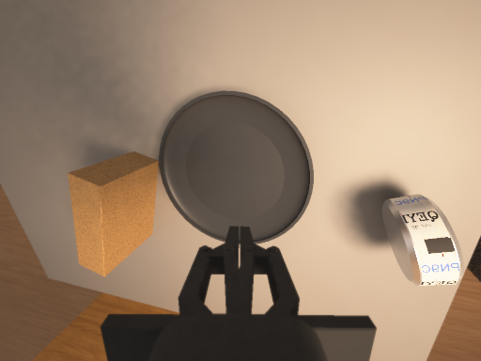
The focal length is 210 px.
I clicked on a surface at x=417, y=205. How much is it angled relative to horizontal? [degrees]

80°

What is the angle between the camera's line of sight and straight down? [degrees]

27°

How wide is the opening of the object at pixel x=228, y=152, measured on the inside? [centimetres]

20.5 cm

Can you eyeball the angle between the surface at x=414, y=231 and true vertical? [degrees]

45°

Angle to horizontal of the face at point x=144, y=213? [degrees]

90°

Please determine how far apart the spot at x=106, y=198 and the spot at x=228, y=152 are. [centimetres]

15.6 cm

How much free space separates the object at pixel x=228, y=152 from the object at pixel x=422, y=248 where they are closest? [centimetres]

7.4 cm

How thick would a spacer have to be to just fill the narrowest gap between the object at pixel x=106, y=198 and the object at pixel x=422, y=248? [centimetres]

29.6 cm

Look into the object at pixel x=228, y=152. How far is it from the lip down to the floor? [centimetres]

1.4 cm

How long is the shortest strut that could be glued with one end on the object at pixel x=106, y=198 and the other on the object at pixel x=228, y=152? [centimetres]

1.1 cm

